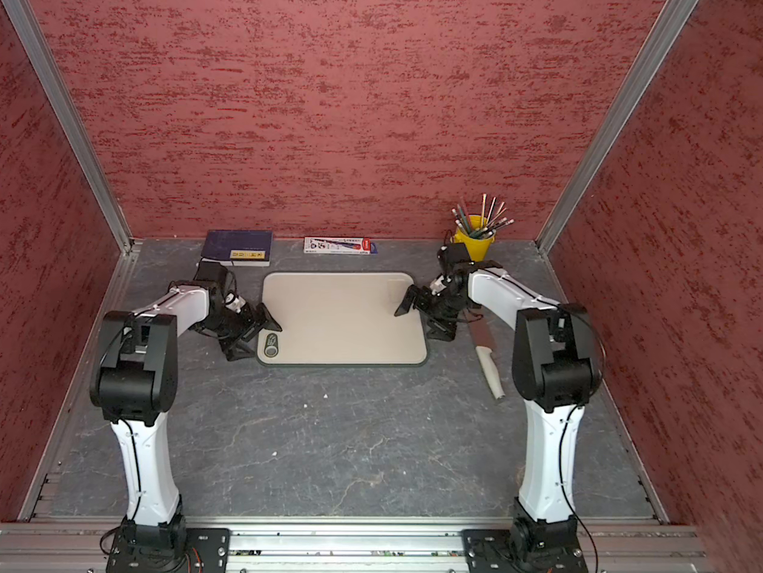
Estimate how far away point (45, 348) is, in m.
0.910
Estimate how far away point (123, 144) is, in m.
1.035
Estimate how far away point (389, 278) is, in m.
1.146
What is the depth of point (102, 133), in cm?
101.7
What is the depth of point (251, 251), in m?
1.192
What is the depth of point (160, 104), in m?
0.960
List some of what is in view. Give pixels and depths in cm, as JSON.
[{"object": "bundle of pencils", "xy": [493, 216], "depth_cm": 110.6}, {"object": "white red blue box", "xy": [324, 245], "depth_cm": 120.3}]
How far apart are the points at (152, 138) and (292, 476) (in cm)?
80.0
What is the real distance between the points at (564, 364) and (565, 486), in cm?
19.2
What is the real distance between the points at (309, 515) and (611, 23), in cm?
108.1
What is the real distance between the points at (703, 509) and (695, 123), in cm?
67.9
